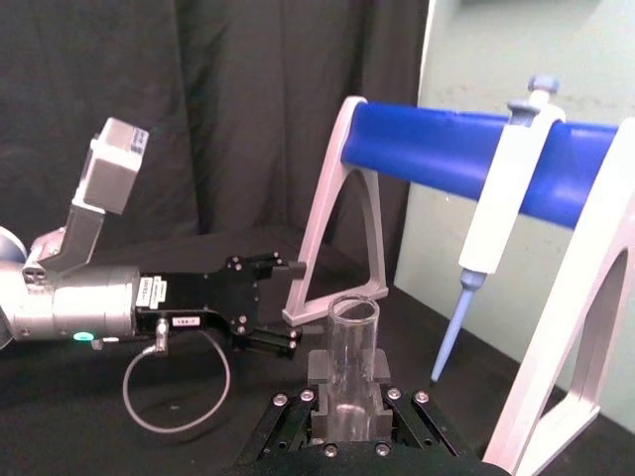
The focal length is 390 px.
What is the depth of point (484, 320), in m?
0.85
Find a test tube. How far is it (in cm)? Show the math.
Pixel: (355, 416)
Edge pixels: (327, 367), (373, 368)
Size in pixels = sqrt((373 - 327)**2 + (368 - 367)**2) = 46 px
Physical size ~ 1.6 cm
Depth = focal length * physical size / size in pixels = 390 * 1.6 / 46 = 13.6 cm
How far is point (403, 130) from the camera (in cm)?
38.4
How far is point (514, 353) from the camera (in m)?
0.81
